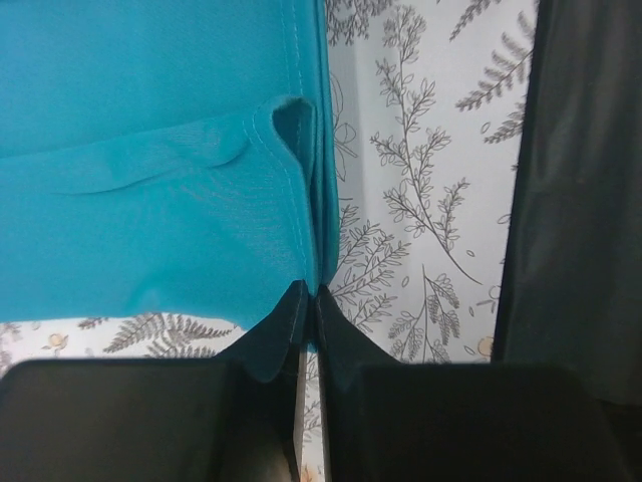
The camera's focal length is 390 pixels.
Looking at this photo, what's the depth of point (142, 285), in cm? Approximately 20.7 centimetres.
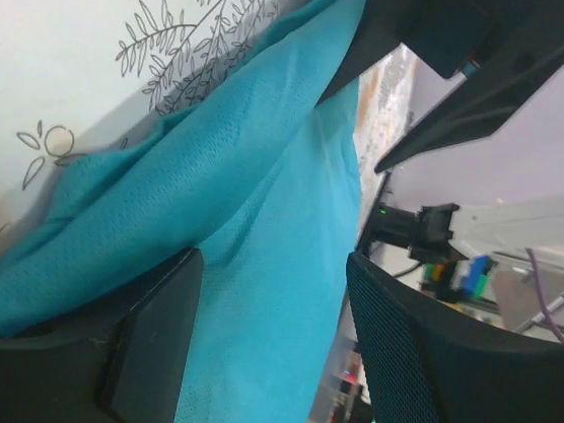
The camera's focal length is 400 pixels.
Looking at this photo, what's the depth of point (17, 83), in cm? Approximately 8.0 centimetres.
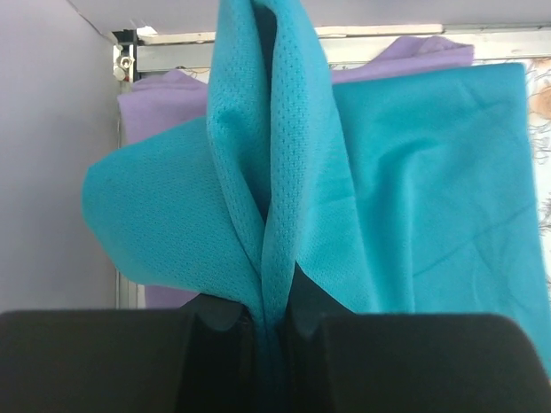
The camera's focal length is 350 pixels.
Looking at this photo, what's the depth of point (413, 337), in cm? Approximately 3.2 centimetres.
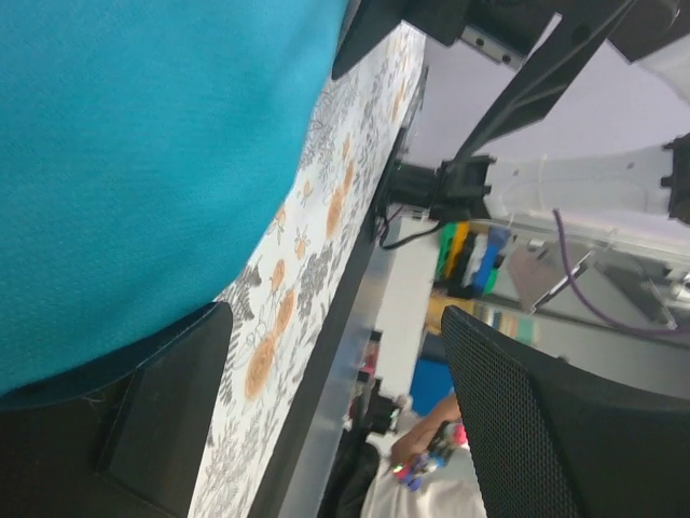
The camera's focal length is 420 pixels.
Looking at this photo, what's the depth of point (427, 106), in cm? Approximately 83.3 centimetres.
